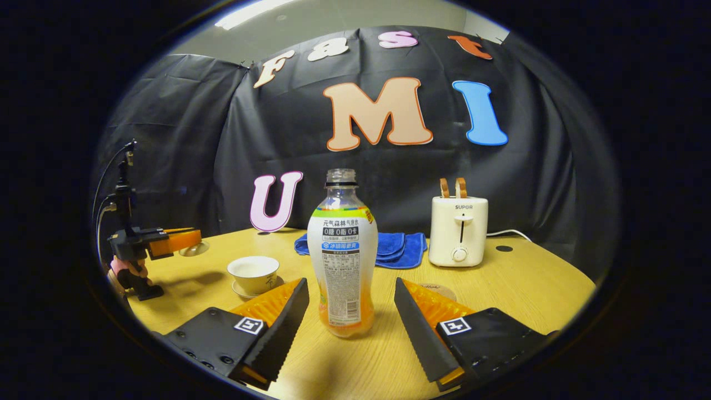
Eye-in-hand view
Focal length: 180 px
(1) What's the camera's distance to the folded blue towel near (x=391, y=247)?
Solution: roughly 451 mm
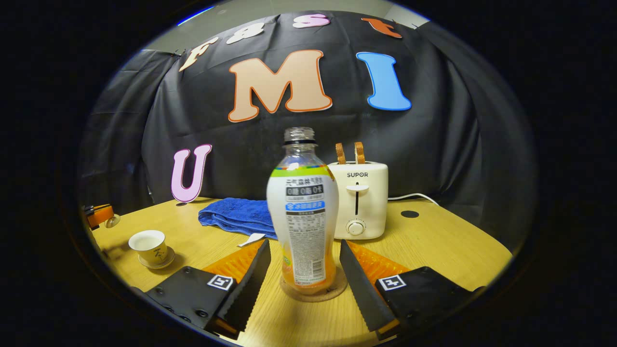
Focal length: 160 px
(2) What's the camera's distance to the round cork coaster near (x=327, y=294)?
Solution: roughly 141 mm
